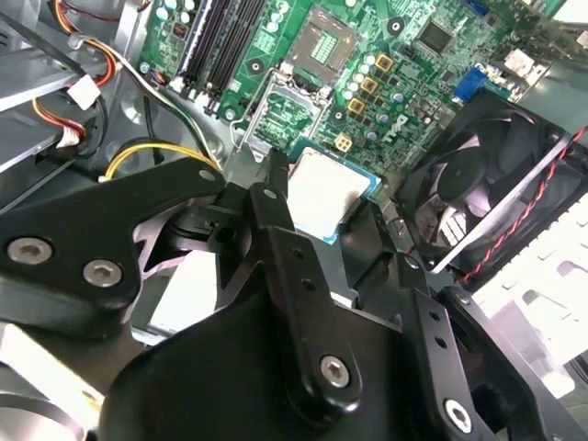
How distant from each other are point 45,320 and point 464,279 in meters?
0.190

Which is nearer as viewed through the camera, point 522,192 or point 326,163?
point 326,163

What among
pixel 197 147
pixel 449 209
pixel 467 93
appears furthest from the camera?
pixel 197 147

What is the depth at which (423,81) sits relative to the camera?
278mm

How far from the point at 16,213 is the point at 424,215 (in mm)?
217

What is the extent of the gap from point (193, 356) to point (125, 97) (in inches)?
11.50

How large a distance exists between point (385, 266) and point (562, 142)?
104 millimetres

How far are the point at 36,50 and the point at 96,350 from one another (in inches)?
8.96

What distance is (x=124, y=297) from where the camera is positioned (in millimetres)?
65

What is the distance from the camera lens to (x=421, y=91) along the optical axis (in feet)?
0.927

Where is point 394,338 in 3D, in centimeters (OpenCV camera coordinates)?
(2.5, 3.0, 9.0)

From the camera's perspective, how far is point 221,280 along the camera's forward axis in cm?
10.9

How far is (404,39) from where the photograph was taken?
26.4cm

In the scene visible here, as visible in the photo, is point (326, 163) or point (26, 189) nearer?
point (326, 163)

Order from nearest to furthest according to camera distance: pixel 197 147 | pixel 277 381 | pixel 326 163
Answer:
pixel 277 381
pixel 326 163
pixel 197 147

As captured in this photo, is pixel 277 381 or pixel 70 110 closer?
pixel 277 381

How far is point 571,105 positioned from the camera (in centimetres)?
20.3

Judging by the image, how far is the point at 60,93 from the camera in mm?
286

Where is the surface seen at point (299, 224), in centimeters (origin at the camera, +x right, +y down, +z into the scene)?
(0.3, 0.3, 16.0)

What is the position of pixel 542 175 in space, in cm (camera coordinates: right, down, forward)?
(11.3, -1.9, 16.3)

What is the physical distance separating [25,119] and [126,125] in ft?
0.260

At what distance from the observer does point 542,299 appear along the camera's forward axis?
39.8 centimetres

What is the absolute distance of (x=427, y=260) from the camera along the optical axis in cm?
20.4
